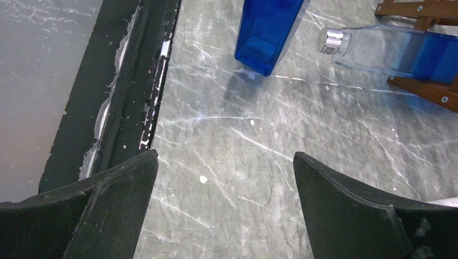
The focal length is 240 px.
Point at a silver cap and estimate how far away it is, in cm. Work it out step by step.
Pixel: (331, 35)
Edges: (317, 39), (341, 43)
Span in pixels = sqrt((341 - 317)^2 + (43 - 39)^2) = 24 px
True span: about 3.3 cm
Distance from the camera = focal length * true span / span in pixels = 240 * 3.3 / 24 = 33.0 cm
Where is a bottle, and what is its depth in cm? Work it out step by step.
Pixel: (382, 48)
Edges: (384, 73), (392, 26)
Span in pixels = sqrt((392 - 384)^2 + (73 - 26)^2) = 48 px
True span: about 6.2 cm
Distance from the camera = focal length * true span / span in pixels = 240 * 6.2 / 48 = 31.0 cm
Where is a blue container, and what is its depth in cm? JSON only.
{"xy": [269, 15], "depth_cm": 25.9}
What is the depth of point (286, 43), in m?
0.292
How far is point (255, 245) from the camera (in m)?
0.285
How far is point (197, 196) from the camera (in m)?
0.296
